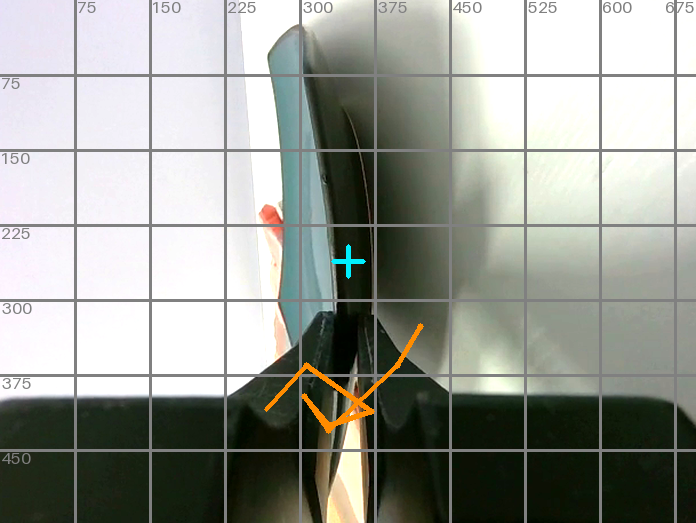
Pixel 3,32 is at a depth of 35.3 cm.
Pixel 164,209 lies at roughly 55.2 cm from the camera.
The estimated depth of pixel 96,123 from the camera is 43.7 cm.
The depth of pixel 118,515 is 2.9 cm.
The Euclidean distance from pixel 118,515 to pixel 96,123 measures 49.5 cm.
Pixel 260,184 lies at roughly 47.9 cm from the camera.
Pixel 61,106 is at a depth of 41.2 cm.
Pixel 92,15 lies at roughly 36.8 cm from the camera.
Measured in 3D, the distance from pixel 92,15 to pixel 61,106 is 9.3 cm.
